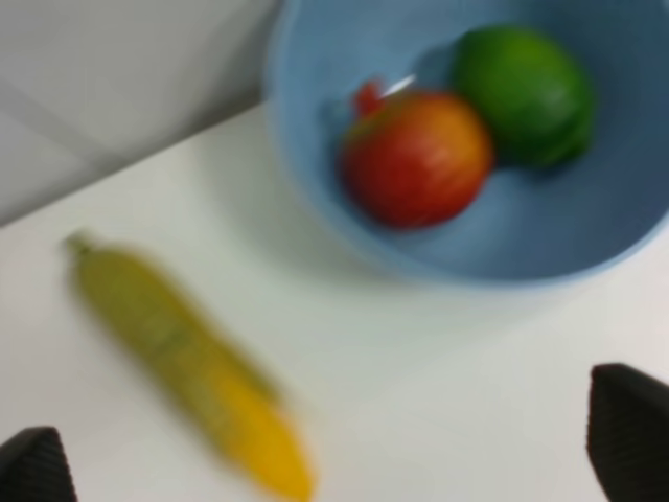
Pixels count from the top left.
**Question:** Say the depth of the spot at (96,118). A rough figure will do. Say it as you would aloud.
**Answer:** Thirty-seven centimetres.

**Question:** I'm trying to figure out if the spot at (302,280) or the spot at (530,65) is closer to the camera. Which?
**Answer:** The spot at (530,65).

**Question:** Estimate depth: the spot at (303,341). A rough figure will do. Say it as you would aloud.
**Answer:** Thirty-eight centimetres.

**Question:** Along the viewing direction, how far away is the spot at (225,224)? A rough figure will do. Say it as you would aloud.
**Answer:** Forty centimetres.

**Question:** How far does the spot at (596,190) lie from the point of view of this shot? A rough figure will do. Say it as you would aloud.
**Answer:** Thirty-five centimetres.

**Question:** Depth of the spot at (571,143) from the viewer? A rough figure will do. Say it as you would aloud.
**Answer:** Thirty-five centimetres.

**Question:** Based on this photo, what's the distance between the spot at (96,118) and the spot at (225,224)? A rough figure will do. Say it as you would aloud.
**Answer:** Ten centimetres.

